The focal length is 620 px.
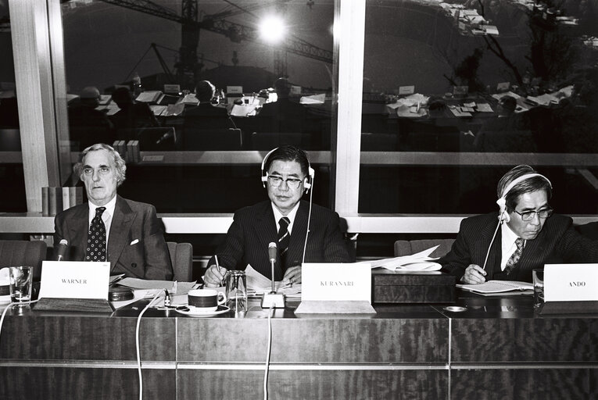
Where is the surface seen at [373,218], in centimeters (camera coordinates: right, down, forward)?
(45, 11, 381)

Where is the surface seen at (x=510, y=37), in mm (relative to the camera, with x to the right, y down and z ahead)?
(1559, -1198, 4609)

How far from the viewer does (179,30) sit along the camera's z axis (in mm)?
4762

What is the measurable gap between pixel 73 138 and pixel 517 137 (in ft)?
10.8

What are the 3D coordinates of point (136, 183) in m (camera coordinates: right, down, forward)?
(-1.26, -0.13, 4.85)

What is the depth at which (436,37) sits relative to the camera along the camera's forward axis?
4461mm

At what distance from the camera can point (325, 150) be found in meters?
4.49

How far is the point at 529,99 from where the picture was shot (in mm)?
4785

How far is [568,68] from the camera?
452 cm

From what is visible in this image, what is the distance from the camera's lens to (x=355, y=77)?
4.00m

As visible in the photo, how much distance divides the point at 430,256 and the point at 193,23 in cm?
286

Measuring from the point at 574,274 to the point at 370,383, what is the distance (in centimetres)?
75

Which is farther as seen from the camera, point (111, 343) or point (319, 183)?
point (319, 183)

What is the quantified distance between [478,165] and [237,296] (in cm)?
316

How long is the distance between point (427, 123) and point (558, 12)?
48.1 inches

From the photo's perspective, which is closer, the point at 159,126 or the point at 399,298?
the point at 399,298

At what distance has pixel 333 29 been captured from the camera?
4078 mm

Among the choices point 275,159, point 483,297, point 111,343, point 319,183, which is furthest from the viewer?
point 319,183

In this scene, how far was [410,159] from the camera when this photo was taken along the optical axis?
4555 mm

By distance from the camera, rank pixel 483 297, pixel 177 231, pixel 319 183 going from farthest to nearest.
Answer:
pixel 319 183
pixel 177 231
pixel 483 297

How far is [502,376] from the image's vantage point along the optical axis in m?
1.87

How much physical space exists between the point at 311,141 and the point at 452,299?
271cm

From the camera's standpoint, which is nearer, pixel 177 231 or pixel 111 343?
pixel 111 343
